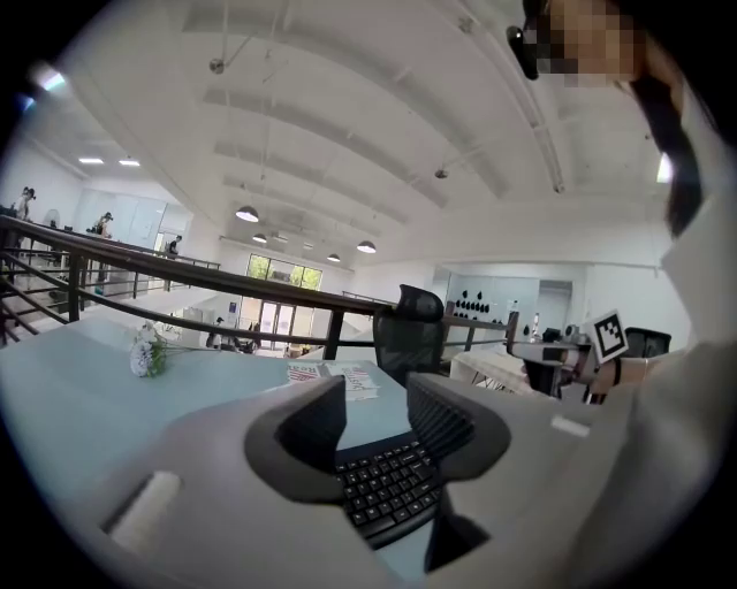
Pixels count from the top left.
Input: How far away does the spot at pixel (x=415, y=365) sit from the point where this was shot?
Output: Maybe 0.839 m.
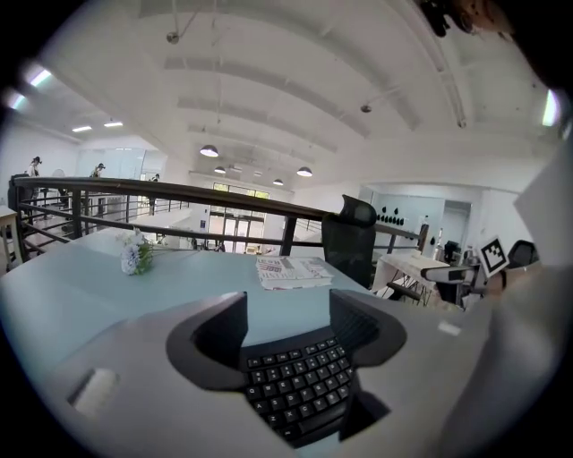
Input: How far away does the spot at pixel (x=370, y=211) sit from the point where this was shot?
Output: Maybe 0.819 m.
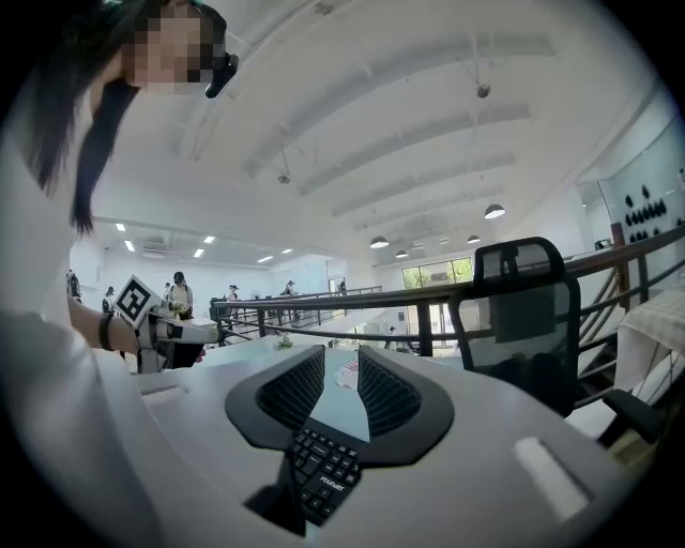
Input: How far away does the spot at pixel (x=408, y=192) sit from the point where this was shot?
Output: Maybe 3.621 m.
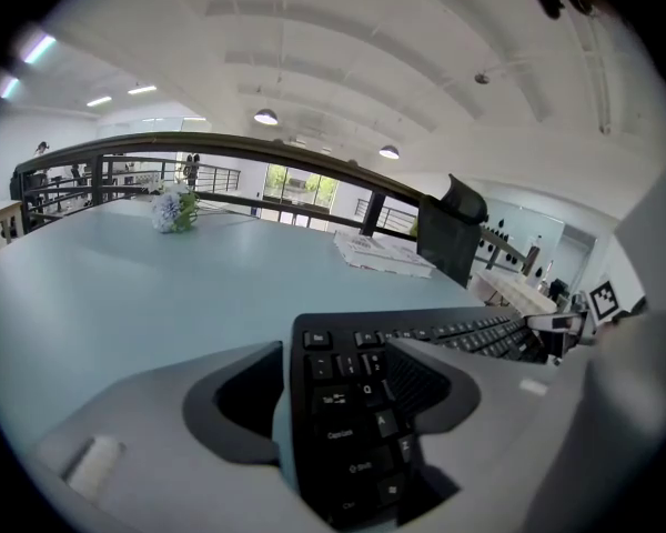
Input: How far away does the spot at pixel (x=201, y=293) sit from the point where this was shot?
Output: Maybe 0.152 m.
